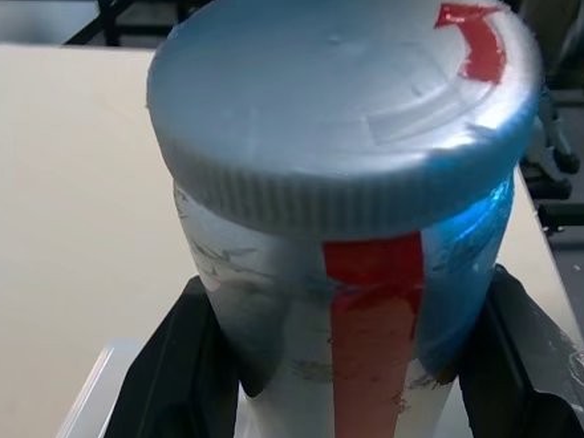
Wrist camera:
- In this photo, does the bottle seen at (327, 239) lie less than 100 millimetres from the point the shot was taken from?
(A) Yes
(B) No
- A
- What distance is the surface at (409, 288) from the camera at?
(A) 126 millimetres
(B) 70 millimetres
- B
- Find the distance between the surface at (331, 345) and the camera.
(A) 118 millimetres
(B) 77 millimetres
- B
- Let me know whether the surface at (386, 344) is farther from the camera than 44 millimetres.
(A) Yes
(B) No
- A
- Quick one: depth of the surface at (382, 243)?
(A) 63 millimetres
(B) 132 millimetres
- A
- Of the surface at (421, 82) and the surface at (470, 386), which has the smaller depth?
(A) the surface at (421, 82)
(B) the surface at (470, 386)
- A
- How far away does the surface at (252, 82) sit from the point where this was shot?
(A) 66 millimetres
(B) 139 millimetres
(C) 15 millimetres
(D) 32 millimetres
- A
